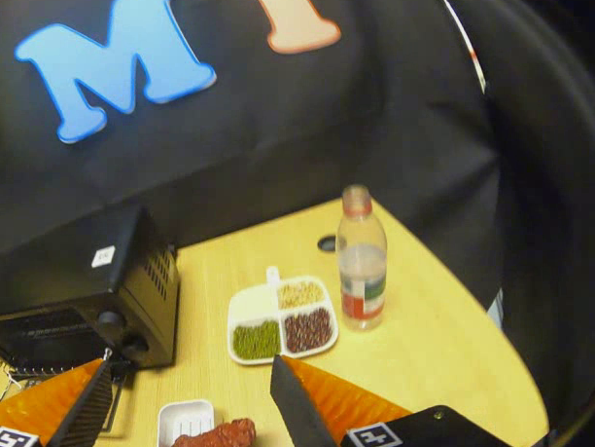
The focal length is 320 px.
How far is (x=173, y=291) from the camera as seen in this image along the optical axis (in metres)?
0.48

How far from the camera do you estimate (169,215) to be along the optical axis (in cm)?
61.6

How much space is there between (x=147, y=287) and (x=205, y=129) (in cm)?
36.7

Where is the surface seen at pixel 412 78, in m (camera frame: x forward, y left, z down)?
(0.624, -0.301, -0.367)

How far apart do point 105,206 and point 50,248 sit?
0.614ft

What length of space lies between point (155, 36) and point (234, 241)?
1.671ft

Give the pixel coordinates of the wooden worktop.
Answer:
(437, 362)

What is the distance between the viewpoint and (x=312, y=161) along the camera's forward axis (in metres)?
0.66

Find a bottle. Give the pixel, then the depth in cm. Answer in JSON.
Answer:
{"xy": [363, 258], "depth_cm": 34.1}

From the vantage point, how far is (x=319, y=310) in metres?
0.43

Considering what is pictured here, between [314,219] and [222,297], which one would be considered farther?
[314,219]

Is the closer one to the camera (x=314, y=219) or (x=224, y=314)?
(x=224, y=314)

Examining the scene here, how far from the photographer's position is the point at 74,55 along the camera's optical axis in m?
0.41

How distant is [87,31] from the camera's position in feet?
1.30

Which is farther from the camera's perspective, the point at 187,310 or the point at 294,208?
the point at 294,208

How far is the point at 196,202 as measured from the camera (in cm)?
62.3

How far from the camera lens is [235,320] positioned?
0.44 metres

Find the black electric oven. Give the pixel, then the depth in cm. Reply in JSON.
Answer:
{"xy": [87, 294], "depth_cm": 28.4}

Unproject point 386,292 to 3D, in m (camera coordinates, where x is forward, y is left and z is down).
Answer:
(0.460, -0.143, 0.114)

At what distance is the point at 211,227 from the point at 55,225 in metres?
0.36
